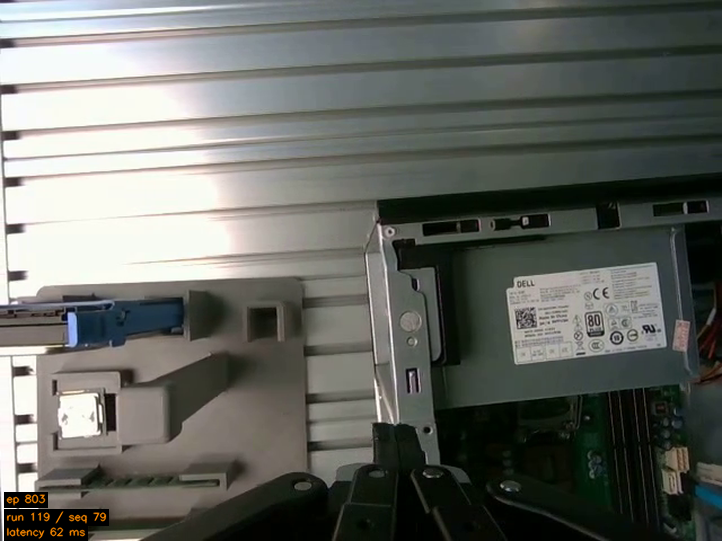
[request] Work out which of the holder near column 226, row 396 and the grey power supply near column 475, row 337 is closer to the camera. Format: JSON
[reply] {"result": "grey power supply"}
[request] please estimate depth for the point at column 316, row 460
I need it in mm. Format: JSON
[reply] {"result_mm": 370}
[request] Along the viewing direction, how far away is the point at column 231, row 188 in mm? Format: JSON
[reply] {"result_mm": 377}
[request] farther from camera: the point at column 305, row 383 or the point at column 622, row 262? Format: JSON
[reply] {"result": "point at column 305, row 383"}
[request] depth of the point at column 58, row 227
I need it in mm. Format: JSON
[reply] {"result_mm": 373}
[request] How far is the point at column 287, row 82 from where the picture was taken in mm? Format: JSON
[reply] {"result_mm": 380}
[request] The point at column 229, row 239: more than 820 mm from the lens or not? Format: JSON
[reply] {"result": false}
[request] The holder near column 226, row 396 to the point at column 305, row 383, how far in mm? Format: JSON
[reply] {"result_mm": 65}
